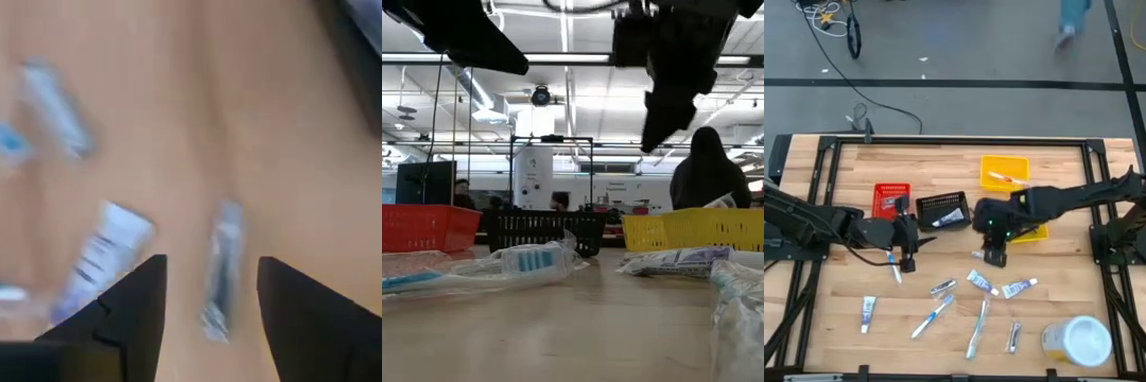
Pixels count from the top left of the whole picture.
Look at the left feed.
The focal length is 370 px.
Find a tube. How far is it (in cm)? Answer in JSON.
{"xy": [98, 263], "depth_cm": 21.9}
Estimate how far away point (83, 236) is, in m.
0.239
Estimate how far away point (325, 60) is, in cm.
21.6
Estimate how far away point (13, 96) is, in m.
0.254
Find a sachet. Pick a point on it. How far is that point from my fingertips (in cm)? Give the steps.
Where the fingertips would meet: pixel (221, 269), depth ≈ 10.9 cm
Sachet: pixel (220, 270), depth ≈ 21.7 cm
Ahead = object depth − fingertip depth = 21.7 − 10.9 = 10.8 cm
Right of the fingertips ≈ 1.0 cm
Down from the fingertips ≈ 1.9 cm
Straight-line distance = √(ahead² + right² + down²) = √(10.8² + 1.0² + 1.9²) = 11.0 cm
